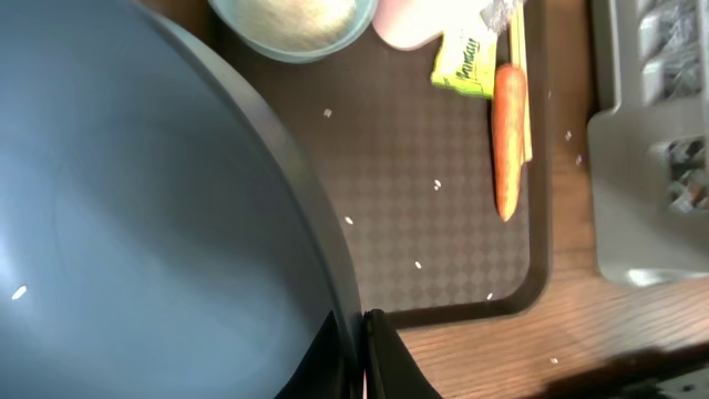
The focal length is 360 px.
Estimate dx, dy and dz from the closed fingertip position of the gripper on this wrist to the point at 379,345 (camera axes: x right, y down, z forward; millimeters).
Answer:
(6, -4, -22)

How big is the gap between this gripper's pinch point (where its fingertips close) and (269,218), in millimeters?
39

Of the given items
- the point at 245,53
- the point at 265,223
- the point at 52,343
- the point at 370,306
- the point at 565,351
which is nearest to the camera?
the point at 265,223

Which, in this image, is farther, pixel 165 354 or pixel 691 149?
pixel 691 149

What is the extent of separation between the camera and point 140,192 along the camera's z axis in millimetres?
116

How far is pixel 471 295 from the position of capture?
32.8cm

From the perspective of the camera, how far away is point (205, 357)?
127 millimetres

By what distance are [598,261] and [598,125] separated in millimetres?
136

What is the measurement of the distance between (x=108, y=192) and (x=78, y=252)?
0.086 ft

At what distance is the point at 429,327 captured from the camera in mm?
310

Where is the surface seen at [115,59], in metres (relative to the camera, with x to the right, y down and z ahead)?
(-0.065, -0.038, 0.097)

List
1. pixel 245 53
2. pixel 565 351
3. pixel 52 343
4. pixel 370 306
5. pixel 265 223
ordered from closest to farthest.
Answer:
pixel 265 223
pixel 52 343
pixel 245 53
pixel 370 306
pixel 565 351

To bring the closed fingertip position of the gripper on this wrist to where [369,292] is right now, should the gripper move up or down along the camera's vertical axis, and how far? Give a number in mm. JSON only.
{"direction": "down", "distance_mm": 43}

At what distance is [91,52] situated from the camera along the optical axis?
0.097 meters

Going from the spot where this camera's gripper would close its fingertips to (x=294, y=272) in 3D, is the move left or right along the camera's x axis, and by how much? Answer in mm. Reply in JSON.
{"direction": "left", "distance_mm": 18}

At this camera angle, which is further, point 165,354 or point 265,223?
point 165,354

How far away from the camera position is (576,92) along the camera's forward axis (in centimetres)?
36.2

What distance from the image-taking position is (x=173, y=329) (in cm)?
12.7

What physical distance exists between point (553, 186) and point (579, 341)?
161 mm

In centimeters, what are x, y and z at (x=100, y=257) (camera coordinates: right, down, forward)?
(-8.9, 2.0, 12.3)

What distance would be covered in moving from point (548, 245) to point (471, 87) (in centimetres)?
16.5

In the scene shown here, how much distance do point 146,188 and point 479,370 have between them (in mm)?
326

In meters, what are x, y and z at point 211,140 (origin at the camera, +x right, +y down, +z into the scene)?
(-0.042, -0.017, 0.102)

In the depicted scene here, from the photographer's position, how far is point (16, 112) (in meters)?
0.109

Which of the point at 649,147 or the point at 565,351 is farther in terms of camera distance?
the point at 565,351

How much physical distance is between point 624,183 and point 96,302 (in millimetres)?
404

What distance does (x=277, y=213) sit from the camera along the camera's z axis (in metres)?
0.103
